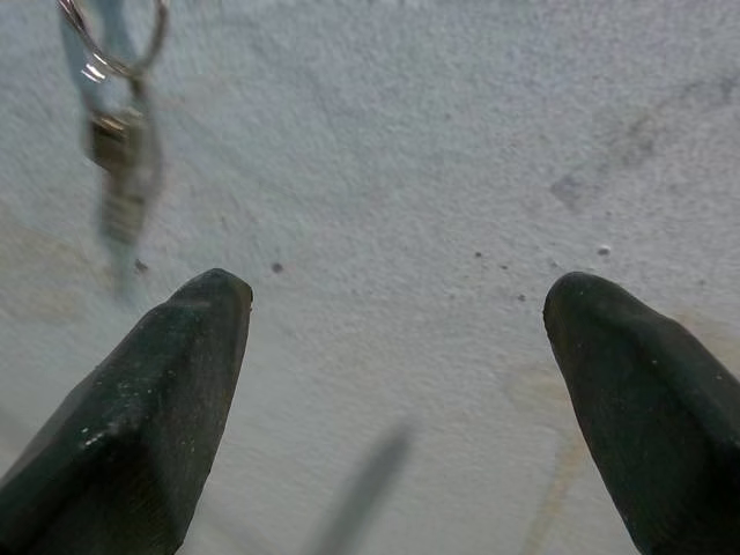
Prompt: Which is farther away in this picture, pixel [718, 371] or the keys seen at [120, 149]? Use a full sentence.
Response: Of pixel [718, 371] and the keys seen at [120, 149], the camera is farther from the keys seen at [120, 149].

Prompt: Determine the additional camera distance of pixel [235, 452] over pixel [185, 316]. Use a full sentence.
Response: Pixel [235, 452] is more remote from the camera than pixel [185, 316] by 13.9 cm.

Prompt: From the viewpoint of this shot, is pixel [548, 29] under 4.4 cm away?
Response: no

Prompt: Taking 27 cm as the threshold, is pixel [488, 451] beyond it from the camera?
Response: no

